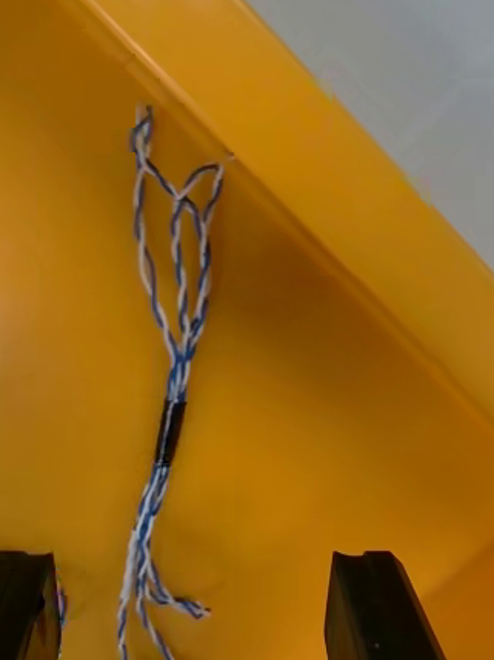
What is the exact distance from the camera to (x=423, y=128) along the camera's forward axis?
155mm

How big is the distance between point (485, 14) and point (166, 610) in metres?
0.189

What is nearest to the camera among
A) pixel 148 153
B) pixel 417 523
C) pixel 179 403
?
pixel 148 153

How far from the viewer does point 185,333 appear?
0.159m

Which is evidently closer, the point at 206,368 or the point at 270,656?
the point at 206,368

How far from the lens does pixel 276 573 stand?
19.2 centimetres

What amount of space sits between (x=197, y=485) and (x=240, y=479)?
12 mm

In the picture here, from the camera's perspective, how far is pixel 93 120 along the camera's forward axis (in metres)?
0.141

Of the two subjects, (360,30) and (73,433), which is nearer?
(360,30)

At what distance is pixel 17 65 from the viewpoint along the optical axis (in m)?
0.135

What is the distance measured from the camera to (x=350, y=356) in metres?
0.169

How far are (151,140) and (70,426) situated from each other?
3.20 inches

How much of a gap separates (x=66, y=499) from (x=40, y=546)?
0.019 m

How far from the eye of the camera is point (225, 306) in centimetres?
16.1

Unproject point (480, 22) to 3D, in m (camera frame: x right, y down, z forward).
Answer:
(0.058, -0.076, 0.147)

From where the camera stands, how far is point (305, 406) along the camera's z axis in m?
0.173

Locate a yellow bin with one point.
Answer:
(333, 231)

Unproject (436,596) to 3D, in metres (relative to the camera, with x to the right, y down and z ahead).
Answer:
(0.057, 0.081, 0.198)
